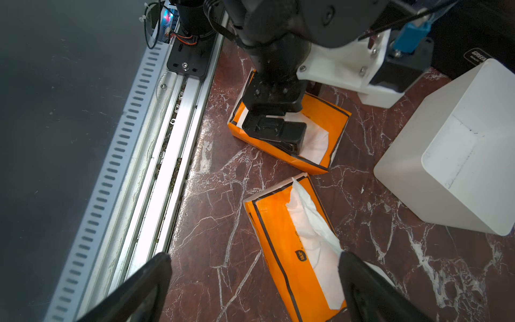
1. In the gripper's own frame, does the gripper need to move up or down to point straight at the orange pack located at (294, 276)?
Down
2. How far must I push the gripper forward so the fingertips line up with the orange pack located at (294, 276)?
6.9 centimetres
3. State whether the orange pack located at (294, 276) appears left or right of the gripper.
Right
